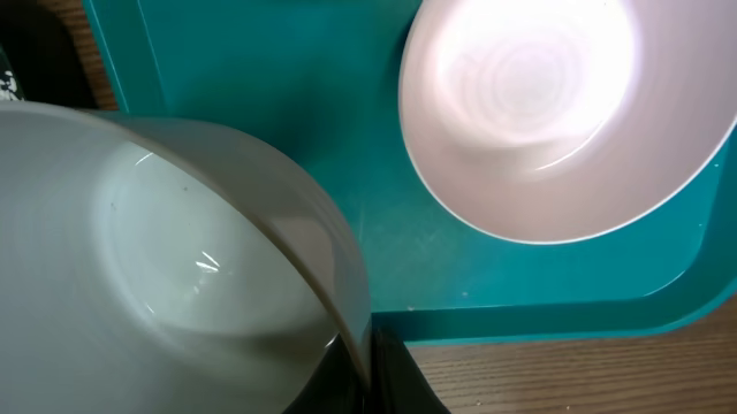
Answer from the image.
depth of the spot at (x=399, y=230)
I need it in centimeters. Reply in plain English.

In camera coordinates, the spot at (x=399, y=230) has a depth of 20.8 centimeters.

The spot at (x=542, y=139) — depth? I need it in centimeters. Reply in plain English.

The spot at (x=542, y=139) sits 17.6 centimeters from the camera.

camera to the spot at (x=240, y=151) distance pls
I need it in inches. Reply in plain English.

Measured from the camera, the spot at (x=240, y=151) is 3.4 inches away.

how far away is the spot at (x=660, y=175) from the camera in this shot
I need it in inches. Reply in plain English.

Looking through the camera, the spot at (x=660, y=175) is about 5.7 inches away.

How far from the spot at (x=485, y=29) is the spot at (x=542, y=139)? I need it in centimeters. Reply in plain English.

The estimated distance from the spot at (x=485, y=29) to the spot at (x=542, y=139) is 5.8 centimeters.

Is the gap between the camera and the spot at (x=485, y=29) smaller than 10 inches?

yes

